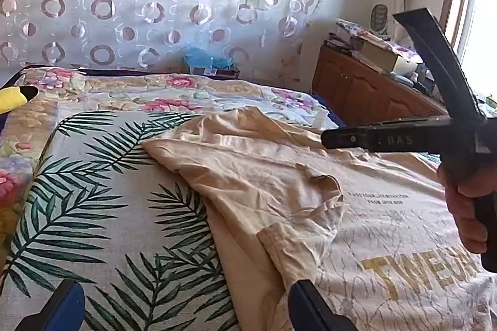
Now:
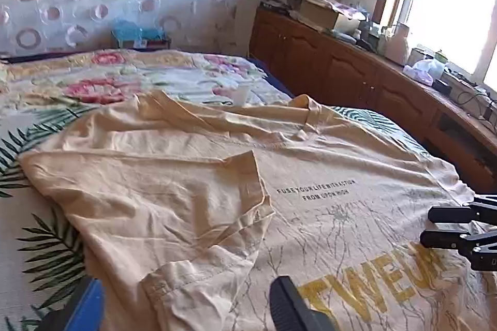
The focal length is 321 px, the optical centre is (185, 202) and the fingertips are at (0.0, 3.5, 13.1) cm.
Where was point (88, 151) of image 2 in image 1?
[204, 144]
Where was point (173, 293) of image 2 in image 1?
[283, 241]
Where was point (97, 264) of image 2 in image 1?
[220, 221]
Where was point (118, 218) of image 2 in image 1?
[236, 191]
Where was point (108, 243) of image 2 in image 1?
[231, 206]
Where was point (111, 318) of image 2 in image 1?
[234, 257]
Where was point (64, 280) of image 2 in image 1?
[190, 231]
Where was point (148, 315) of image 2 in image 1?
[262, 257]
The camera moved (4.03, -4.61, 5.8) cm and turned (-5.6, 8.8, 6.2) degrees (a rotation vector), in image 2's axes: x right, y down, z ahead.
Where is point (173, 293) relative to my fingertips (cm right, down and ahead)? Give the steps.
Match in image 1: (283, 241)
Lens distortion: small
Without the rotation = (283, 241) rotated by (5.6, -8.8, -6.2) degrees = (233, 201)
Shift in y = 201 - 293 = -92 px
Pixels from centre = 201 - 202 = -1 px
Depth = (focal length * move down - pixels from centre * move ahead) / shift = (321 * (-4.61) - (-1) * 5.8) / (-92) = (-1479.81 - (-5.8)) / (-92) = -1474.01 / (-92) = 16.0 cm
Right of the camera ~ -0.6 cm
Down from the camera ~ 4.7 cm
From the fingertips = (right, down, depth) - fingertips = (-0.6, 4.7, 16.0) - (0.0, 3.5, 13.1) = (-0.6, 1.2, 2.9) cm
Between the fingers? no
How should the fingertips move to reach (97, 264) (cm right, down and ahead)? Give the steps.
Match in image 1: (220, 221)
Lens distortion: small
Without the rotation = (220, 221) rotated by (5.6, -8.8, -6.2) degrees = (171, 188)
Shift in y = 188 - 264 = -76 px
Pixels from centre = 188 - 202 = -14 px
Depth = (focal length * move down - pixels from centre * move ahead) / shift = (321 * (-4.61) - (-14) * 5.8) / (-76) = (-1479.81 - (-81.2)) / (-76) = -1398.61 / (-76) = 18.4 cm
Right of the camera ~ -5.3 cm
Down from the camera ~ 3.7 cm
From the fingertips = (right, down, depth) - fingertips = (-5.3, 3.7, 18.4) - (0.0, 3.5, 13.1) = (-5.3, 0.2, 5.3) cm
Between the fingers? no
